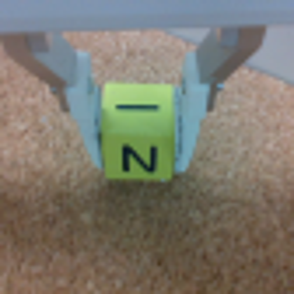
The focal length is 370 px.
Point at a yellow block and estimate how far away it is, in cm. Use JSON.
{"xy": [138, 127], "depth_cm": 17.3}
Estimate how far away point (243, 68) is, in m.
0.251
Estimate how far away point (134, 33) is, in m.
0.272
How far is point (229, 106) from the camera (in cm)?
23.4
